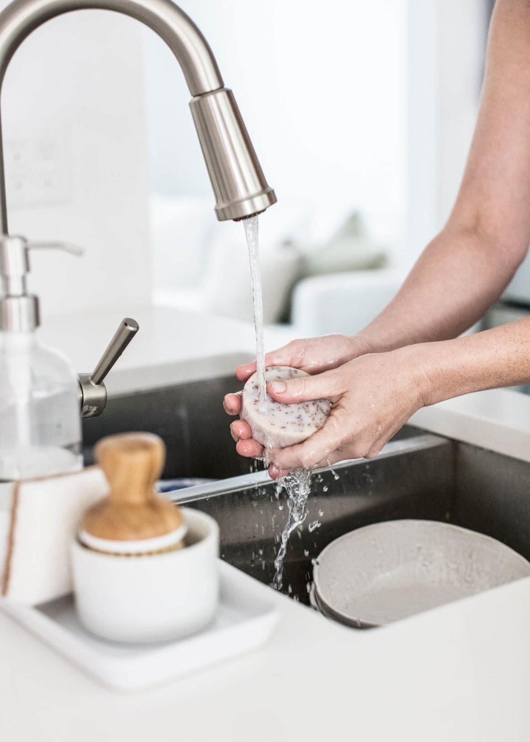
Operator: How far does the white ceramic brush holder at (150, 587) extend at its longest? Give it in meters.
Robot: 0.10m
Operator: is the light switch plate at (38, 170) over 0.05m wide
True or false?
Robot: true
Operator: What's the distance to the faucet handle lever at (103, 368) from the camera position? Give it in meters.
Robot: 1.20m
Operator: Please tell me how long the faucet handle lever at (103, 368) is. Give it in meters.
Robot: 0.10m
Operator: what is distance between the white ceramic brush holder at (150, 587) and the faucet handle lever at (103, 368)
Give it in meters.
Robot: 0.35m
